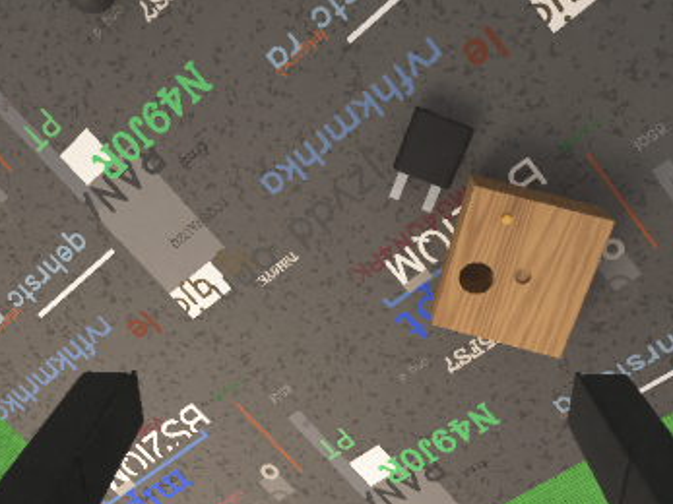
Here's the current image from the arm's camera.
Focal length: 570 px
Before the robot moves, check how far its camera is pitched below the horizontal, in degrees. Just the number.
68
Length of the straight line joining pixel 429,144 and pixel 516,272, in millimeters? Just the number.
95
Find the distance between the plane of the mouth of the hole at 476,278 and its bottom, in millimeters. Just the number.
25
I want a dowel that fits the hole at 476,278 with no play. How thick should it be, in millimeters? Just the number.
21
